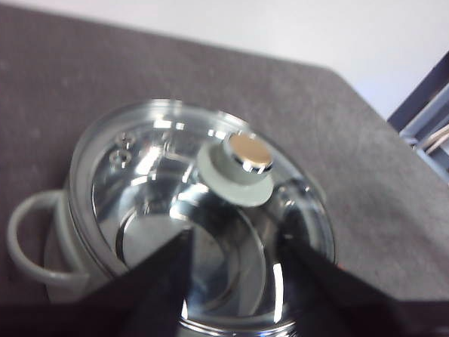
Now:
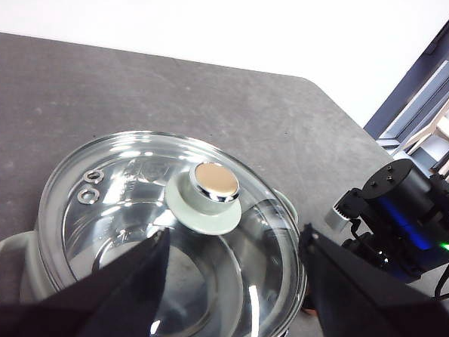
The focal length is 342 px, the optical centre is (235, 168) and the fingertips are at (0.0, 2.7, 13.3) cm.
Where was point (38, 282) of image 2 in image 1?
[67, 240]
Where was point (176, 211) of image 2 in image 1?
[208, 180]
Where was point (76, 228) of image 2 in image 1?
[105, 192]
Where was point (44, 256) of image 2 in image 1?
[76, 215]
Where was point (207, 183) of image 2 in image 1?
[241, 152]
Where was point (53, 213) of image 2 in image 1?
[84, 174]
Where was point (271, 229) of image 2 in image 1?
[297, 210]
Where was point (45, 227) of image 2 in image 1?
[76, 187]
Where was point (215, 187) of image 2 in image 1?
[250, 157]
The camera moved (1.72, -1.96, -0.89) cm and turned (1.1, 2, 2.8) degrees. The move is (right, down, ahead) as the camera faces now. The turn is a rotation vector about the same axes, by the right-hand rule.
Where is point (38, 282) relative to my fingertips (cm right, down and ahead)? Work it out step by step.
Same point in image 1: (67, 240)
Lens distortion: small
Without the rotation = (67, 240) rotated by (-1.1, -2, -2.8) degrees = (55, 257)
Disparity in y = 257 - 282 = -25 px
Pixels from centre = 257 - 168 = 89 px
Depth = (focal length * move down - pixels from centre * move ahead) / disparity = (342 * (-1.96) - 89 * (-0.89)) / (-25) = (-670.32 - (-79.21)) / (-25) = -591.11 / (-25) = 23.6 cm
Right of the camera = (x - centre x) * depth / focal length = (38 - 235) * 23.6 / 342 = -13.6 cm
Down from the camera = (y - centre y) * depth / focal length = (282 - 168) * 23.6 / 342 = 7.9 cm
From the fingertips = (right, down, depth) - fingertips = (-13.6, 7.9, 23.6) - (0.0, 2.7, 13.3) = (-13.6, 5.2, 10.3) cm
Between the fingers? no
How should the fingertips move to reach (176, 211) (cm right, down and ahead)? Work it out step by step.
Same point in image 1: (208, 180)
Lens distortion: small
Without the rotation = (208, 180) rotated by (-1.1, -2, -2.8) degrees = (197, 188)
Disparity in y = 188 - 211 = -23 px
Pixels from centre = 188 - 168 = 20 px
Depth = (focal length * move down - pixels from centre * move ahead) / disparity = (342 * (-1.96) - 20 * (-0.89)) / (-23) = (-670.32 - (-17.8)) / (-23) = -652.52 / (-23) = 28.4 cm
Right of the camera = (x - centre x) * depth / focal length = (176 - 235) * 28.4 / 342 = -4.9 cm
Down from the camera = (y - centre y) * depth / focal length = (211 - 168) * 28.4 / 342 = 3.6 cm
From the fingertips = (right, down, depth) - fingertips = (-4.9, 3.6, 28.4) - (0.0, 2.7, 13.3) = (-4.9, 0.9, 15.1) cm
Between the fingers? no
